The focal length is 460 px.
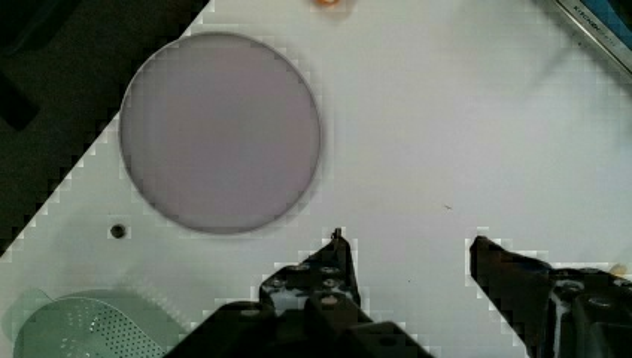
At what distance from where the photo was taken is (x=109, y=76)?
1217mm

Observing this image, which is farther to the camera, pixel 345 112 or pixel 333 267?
pixel 345 112

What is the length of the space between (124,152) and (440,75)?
1.146ft

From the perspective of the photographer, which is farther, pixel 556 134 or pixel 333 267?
pixel 556 134

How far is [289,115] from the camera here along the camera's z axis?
492 millimetres

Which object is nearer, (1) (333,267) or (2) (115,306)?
(1) (333,267)

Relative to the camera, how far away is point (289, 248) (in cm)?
50.1

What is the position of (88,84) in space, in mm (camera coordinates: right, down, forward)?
(-622, -235, 1215)

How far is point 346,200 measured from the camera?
0.503m

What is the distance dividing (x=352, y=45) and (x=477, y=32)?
0.141 metres

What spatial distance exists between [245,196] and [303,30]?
0.615ft

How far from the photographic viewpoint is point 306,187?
0.495 metres

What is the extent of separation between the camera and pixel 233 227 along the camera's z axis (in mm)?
489

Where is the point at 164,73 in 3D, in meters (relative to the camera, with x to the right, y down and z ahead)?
(-0.165, -0.103, 0.475)

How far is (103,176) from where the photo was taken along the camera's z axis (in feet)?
1.578

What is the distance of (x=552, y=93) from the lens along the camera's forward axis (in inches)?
20.51

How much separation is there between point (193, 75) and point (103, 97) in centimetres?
87.2

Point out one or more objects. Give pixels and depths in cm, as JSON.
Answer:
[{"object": "green colander", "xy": [90, 328], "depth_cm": 46.5}, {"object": "purple plate", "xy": [219, 130], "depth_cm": 48.7}]
